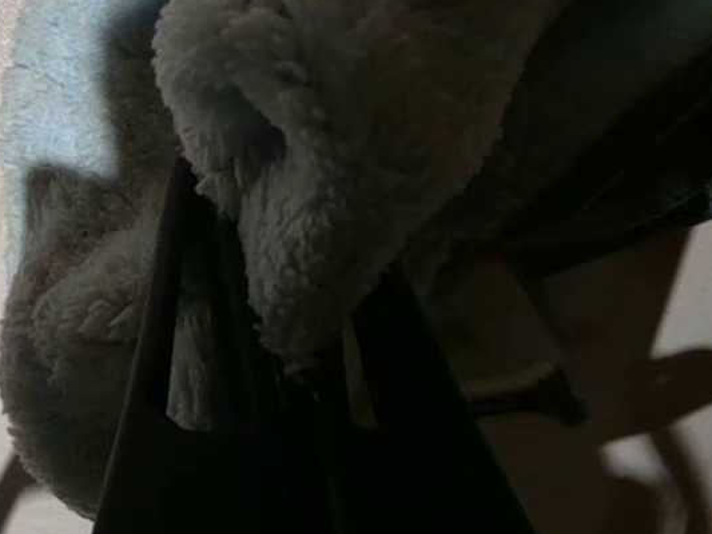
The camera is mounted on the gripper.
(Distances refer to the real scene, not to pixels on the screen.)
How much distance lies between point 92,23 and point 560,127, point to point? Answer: About 7.6 centimeters.
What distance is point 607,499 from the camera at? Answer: Roughly 21.2 centimeters.
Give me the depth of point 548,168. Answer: 14.4 centimeters.
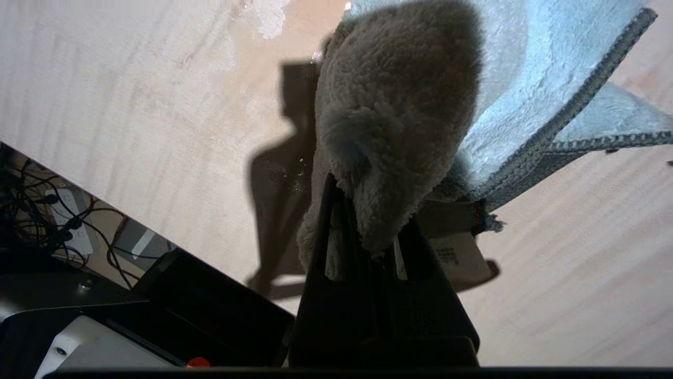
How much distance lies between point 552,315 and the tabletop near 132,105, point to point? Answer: About 26.6 centimeters.
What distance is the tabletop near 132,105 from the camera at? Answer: Roughly 17.9 centimeters.
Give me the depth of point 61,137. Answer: 18.8 centimeters.
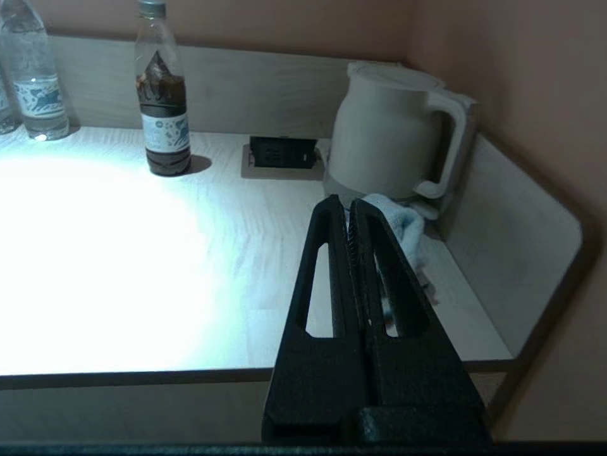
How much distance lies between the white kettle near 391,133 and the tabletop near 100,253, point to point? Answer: About 36.2 centimeters.
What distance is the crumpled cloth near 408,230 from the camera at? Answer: Roughly 40.7 centimeters.
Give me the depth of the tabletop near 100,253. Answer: 46.5 centimeters.
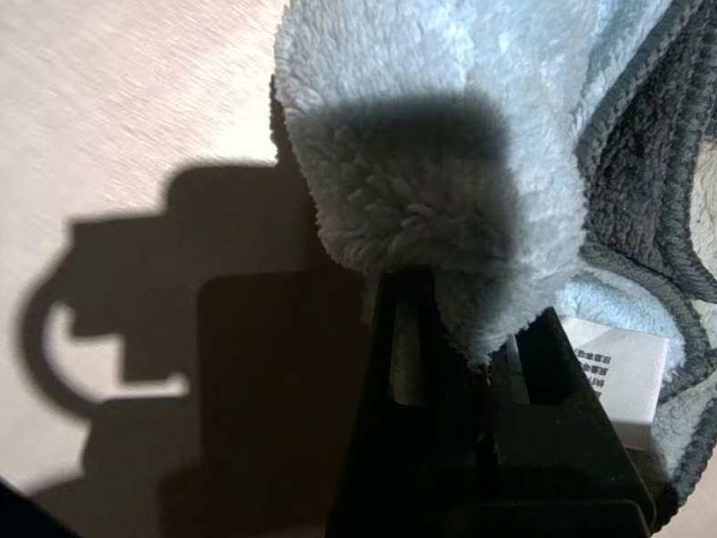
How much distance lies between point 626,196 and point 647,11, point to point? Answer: About 4.4 centimeters.
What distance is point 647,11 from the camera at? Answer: Roughly 12.1 centimeters.
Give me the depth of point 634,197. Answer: 14.1 centimeters.
